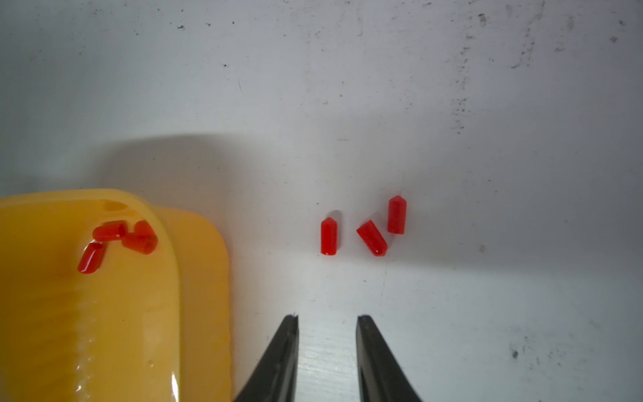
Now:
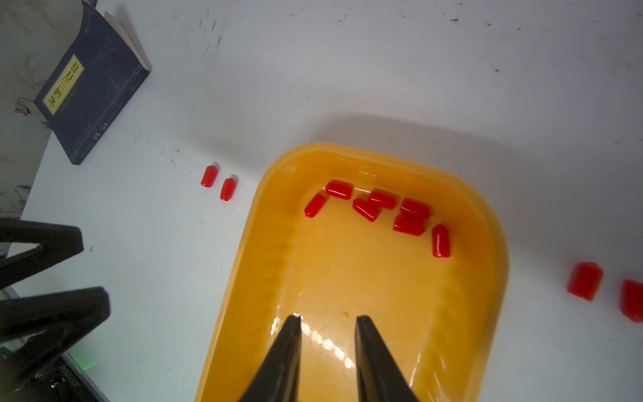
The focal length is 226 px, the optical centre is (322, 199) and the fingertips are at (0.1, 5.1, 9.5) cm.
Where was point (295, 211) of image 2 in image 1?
[71, 272]
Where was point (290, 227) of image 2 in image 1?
[71, 292]
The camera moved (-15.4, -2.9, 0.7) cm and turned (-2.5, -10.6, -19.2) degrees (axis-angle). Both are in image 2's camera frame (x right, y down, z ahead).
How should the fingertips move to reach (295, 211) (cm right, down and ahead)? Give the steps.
Same point in image 1: (71, 272)
Lens distortion: small
Corrected for the turn = (71, 272) rotated by (2.5, 10.6, 19.2) degrees = (143, 185)
Disparity in x = 143 − 295 = -152 px
Pixels from centre = 143 − 322 = -179 px
Depth = (focal length × move right − pixels from centre × move ahead) / disparity = (226 × (-15.4) − (-179) × 0.7) / (-152) = (-3480.4 − (-125.3)) / (-152) = -3355.1 / (-152) = 22.1 cm
Right of the camera = (x − centre x) × depth / focal length = (295 − 322) × 22.1 / 226 = -2.6 cm
Down from the camera = (y − centre y) × depth / focal length = (211 − 199) × 22.1 / 226 = 1.2 cm
Offset = (right, down, depth) − fingertips = (-2.6, 1.2, 22.1) − (0.1, 5.1, 9.5) = (-2.7, -3.9, 12.6) cm
Between the fingers? no
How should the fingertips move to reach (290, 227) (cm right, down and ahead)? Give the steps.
Same point in image 1: (71, 292)
Lens distortion: small
Corrected for the turn = (71, 292) rotated by (2.5, 10.6, 19.2) degrees = (139, 201)
Disparity in x = 139 − 290 = -151 px
Pixels from centre = 139 − 322 = -183 px
Depth = (focal length × move right − pixels from centre × move ahead) / disparity = (226 × (-15.4) − (-183) × 0.7) / (-151) = (-3480.4 − (-128.1)) / (-151) = -3352.3 / (-151) = 22.2 cm
Right of the camera ≈ -3.1 cm
Down from the camera ≈ 2.6 cm
Offset = (right, down, depth) − fingertips = (-3.1, 2.6, 22.2) − (0.1, 5.1, 9.5) = (-3.2, -2.5, 12.7) cm
Between the fingers? no
